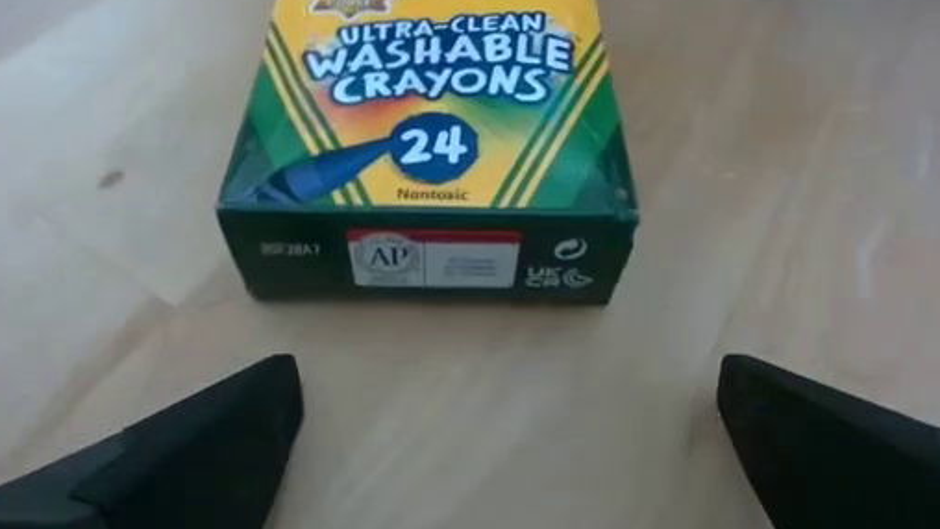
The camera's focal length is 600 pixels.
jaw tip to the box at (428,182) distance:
4.0 cm.
